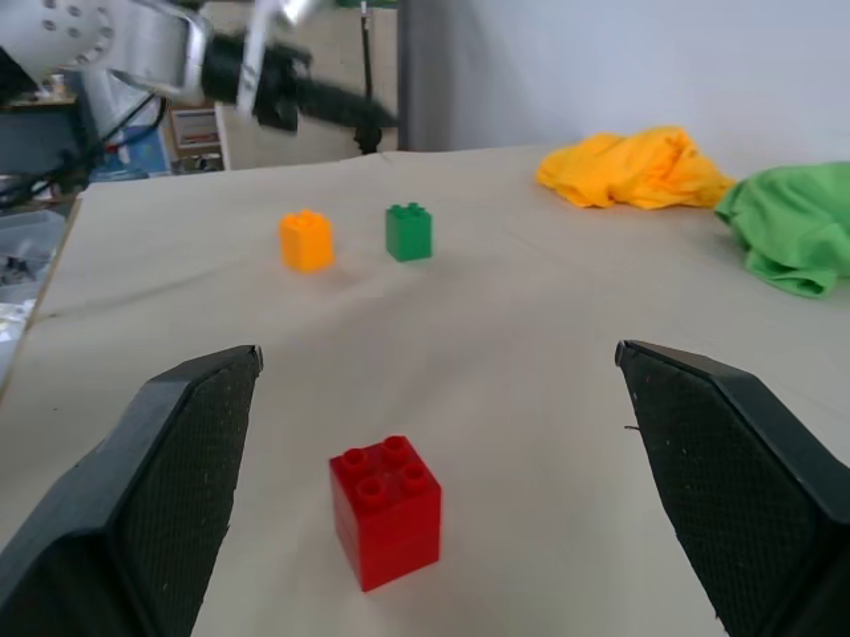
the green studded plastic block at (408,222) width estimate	4.0 centimetres.
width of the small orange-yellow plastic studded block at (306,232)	4.1 centimetres.
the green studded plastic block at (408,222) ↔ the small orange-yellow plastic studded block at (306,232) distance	8.5 centimetres.
